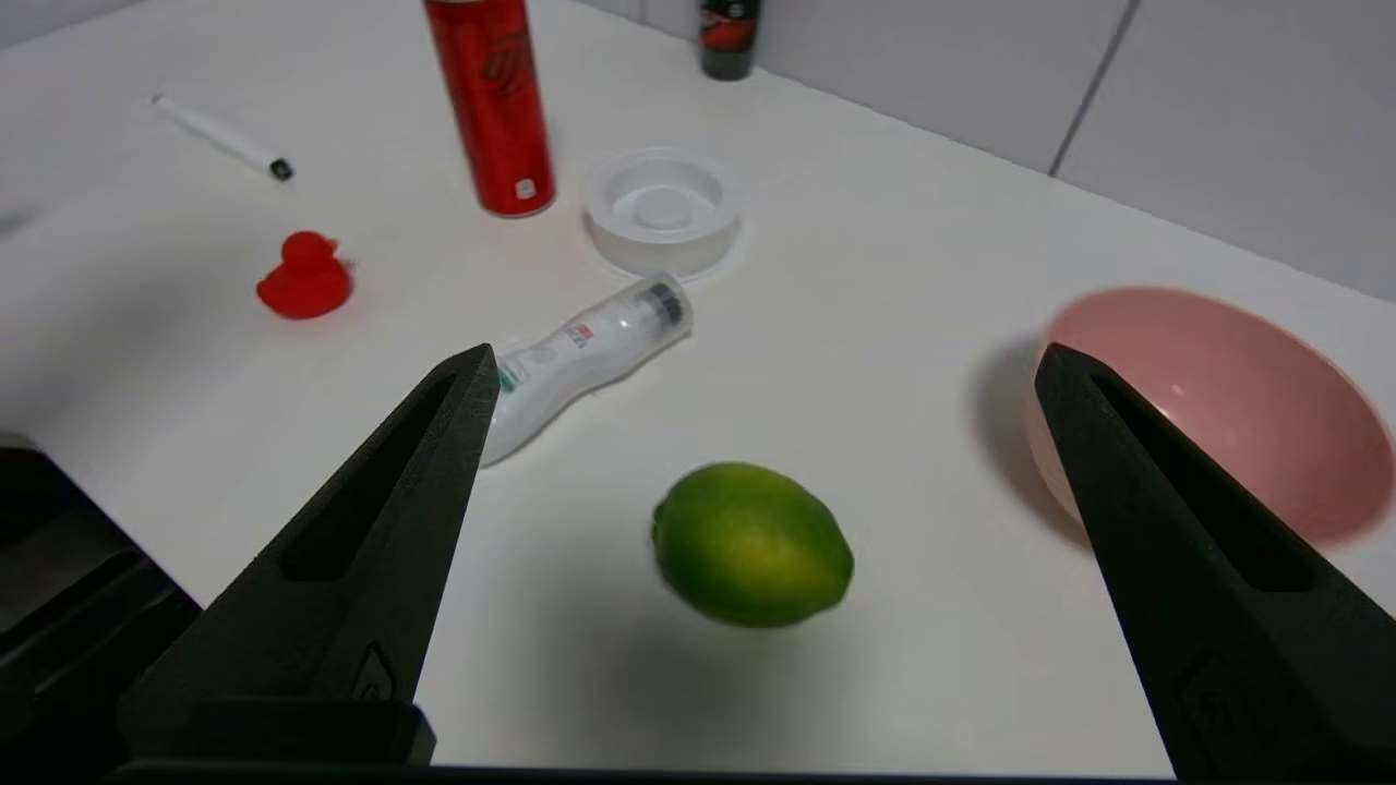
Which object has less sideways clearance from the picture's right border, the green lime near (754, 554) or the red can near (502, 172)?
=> the green lime
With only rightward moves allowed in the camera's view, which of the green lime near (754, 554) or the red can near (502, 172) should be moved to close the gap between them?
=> the red can
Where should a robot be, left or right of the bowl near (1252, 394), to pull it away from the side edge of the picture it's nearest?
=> left
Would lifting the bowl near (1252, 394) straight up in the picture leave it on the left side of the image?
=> no
